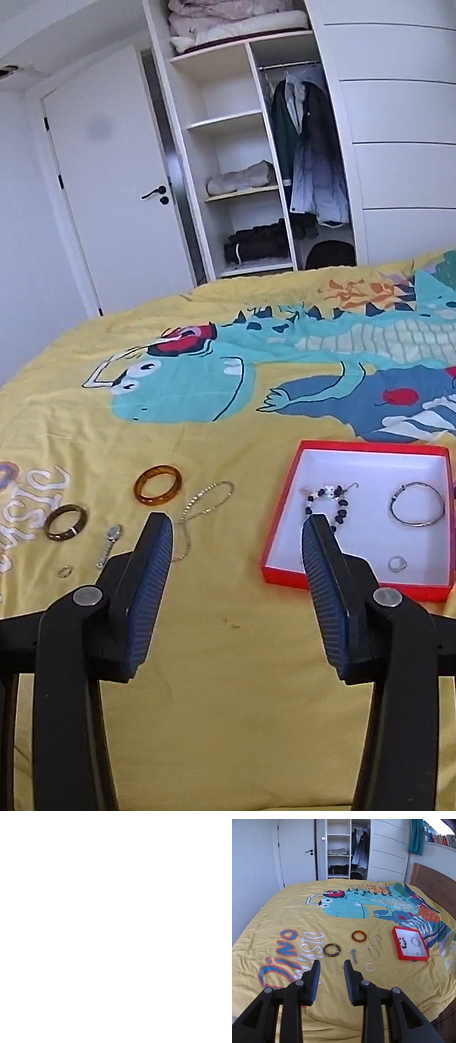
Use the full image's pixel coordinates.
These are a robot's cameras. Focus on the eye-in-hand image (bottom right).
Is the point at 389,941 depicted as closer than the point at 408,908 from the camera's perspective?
Yes

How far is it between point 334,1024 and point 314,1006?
9.3 cm

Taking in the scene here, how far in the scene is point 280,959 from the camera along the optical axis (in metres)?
0.383

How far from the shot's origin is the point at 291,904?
753 millimetres

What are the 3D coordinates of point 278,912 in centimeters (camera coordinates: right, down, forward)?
(-47.3, -14.0, 66.4)

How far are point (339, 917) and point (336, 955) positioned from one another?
0.916ft

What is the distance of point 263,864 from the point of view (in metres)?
1.224

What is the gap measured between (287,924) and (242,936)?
1.194 ft

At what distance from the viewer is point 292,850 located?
1.452 meters

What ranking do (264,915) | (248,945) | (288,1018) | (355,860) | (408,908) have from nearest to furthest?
(288,1018) < (248,945) < (264,915) < (408,908) < (355,860)

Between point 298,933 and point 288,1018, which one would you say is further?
point 298,933

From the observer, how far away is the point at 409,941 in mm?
544

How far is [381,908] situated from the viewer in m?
0.778

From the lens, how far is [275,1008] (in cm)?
5.1

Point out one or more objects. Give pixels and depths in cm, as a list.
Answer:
- watch [353,953]: 46.7 cm

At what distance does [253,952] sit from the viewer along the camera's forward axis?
0.393 meters

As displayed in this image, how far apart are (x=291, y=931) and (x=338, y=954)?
28.8 centimetres

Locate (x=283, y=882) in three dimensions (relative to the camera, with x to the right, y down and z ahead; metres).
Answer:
(-1.367, -1.152, 1.953)
